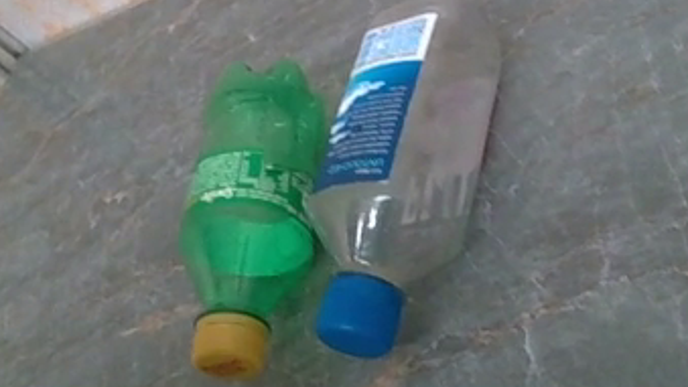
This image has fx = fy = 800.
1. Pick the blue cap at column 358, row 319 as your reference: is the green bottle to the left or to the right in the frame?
Left
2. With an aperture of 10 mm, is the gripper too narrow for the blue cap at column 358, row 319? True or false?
True
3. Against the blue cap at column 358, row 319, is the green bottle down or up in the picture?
Up
